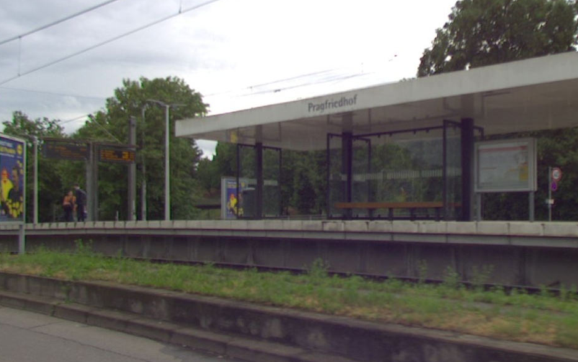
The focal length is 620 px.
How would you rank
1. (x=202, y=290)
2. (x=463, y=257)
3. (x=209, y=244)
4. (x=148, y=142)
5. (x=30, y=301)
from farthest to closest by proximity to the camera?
(x=148, y=142) > (x=209, y=244) > (x=463, y=257) > (x=30, y=301) > (x=202, y=290)

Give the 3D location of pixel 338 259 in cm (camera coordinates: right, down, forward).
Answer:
(110, 168, 1342)

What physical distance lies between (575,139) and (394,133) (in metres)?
17.9

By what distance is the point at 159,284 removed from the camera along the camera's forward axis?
8533 mm

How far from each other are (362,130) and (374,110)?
120 inches

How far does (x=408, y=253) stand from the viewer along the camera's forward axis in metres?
12.0

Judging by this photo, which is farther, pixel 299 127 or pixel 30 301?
pixel 299 127

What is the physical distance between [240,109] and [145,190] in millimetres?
44771

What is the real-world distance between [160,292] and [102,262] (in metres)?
3.19

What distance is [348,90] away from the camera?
12945mm

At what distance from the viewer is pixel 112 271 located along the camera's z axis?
33.3 feet

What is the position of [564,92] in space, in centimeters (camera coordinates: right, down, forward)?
(501, -156, 1088)

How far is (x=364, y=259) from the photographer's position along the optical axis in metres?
12.9

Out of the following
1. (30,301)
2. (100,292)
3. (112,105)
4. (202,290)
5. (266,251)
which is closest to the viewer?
(202,290)

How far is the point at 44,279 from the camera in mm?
10336

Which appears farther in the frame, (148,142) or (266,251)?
(148,142)

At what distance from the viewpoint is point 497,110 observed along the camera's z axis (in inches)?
501

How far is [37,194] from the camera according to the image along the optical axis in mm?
76436

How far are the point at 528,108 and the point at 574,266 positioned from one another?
383cm

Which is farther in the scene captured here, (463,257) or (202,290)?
(463,257)

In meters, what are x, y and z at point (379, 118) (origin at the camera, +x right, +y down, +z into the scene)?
(2.03, -1.36, 13.74)

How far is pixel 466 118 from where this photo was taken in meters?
13.7

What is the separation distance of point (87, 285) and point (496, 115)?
8.99m
